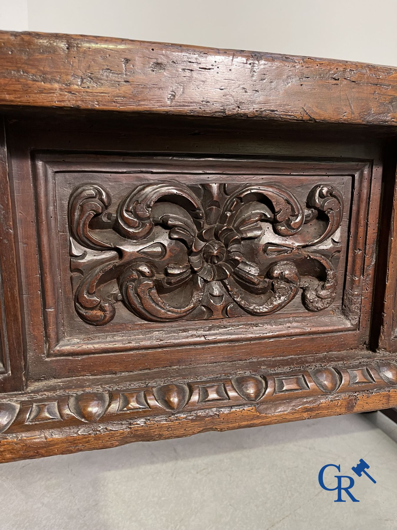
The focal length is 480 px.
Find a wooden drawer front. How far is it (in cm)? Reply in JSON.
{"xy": [190, 259], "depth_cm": 56.4}
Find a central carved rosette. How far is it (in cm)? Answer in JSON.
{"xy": [204, 254], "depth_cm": 56.5}
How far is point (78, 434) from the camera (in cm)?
50.3
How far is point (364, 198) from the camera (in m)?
0.59
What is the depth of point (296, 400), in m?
0.56
